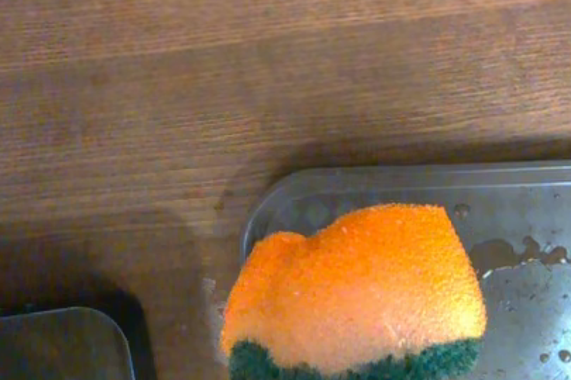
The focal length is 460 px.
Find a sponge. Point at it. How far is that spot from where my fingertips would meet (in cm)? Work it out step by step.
Where the fingertips would meet: pixel (334, 347), depth ≈ 9.5 cm
Sponge: pixel (355, 317), depth ≈ 7.2 cm
Forward = object depth - fingertip depth = 7.2 - 9.5 = -2.3 cm
Right of the fingertips ≈ 0.4 cm
Down from the fingertips ≈ -1.3 cm
Straight-line distance = √(forward² + right² + down²) = √((-2.3)² + 0.4² + (-1.3)²) = 2.7 cm
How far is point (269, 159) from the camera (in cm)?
27.5
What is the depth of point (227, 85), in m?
0.27
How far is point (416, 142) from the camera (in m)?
0.28
